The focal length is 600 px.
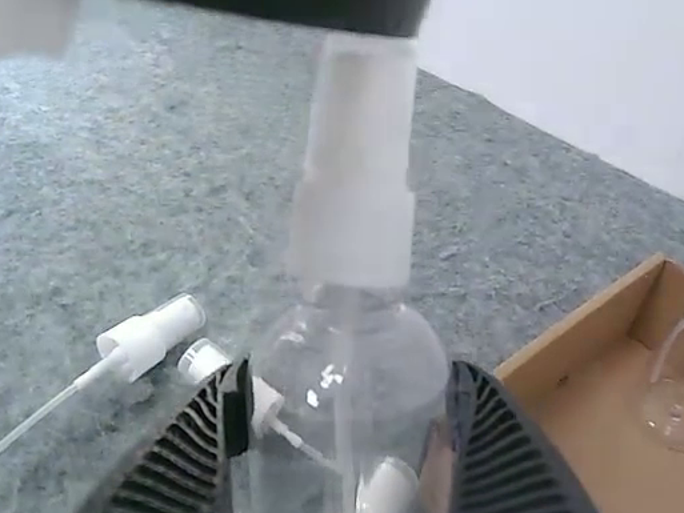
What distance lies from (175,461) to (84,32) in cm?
45.8

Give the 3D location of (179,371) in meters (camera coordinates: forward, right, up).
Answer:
(0.258, -0.068, -0.048)

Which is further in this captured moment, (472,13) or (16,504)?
(472,13)

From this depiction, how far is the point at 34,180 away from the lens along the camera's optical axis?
0.341 metres

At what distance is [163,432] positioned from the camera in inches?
4.02

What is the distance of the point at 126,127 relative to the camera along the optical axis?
38.6 cm

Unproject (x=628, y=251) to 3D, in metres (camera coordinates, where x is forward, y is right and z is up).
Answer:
(0.352, 0.172, 0.003)

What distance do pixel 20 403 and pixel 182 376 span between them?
0.060 m

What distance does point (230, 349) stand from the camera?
0.886ft

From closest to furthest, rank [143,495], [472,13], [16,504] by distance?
[143,495] < [16,504] < [472,13]

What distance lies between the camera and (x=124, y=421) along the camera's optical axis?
242mm

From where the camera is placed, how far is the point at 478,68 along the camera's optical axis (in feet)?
1.555

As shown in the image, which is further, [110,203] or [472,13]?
[472,13]

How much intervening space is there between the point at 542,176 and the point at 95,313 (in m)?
0.279

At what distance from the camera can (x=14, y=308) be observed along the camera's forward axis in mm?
276

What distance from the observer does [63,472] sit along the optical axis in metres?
0.226

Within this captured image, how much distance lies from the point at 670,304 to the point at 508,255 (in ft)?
0.284

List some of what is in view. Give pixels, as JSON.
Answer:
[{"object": "held bottle", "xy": [339, 373]}]
